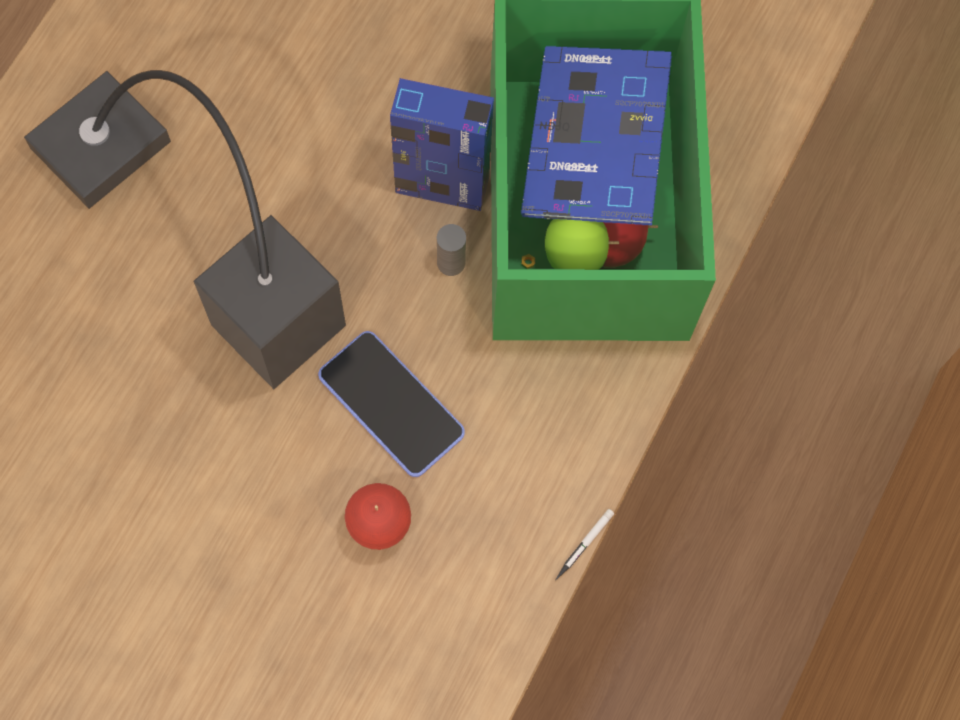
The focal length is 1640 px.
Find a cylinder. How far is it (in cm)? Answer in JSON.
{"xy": [451, 249], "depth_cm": 161.8}
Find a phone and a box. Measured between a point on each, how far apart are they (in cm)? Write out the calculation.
Phone: pixel (391, 404), depth ≈ 162.8 cm
Box: pixel (441, 143), depth ≈ 157.3 cm
Gap across the image ≈ 25.6 cm
Depth gap = 162.8 - 157.3 = 5.5 cm
Straight-line distance = √(gap across the image² + depth gap²) = √(25.6² + 5.5²) = 26.2 cm
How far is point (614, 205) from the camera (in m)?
1.56
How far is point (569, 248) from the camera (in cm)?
156.3
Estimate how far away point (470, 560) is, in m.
1.59
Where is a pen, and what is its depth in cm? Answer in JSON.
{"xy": [586, 542], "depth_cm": 158.9}
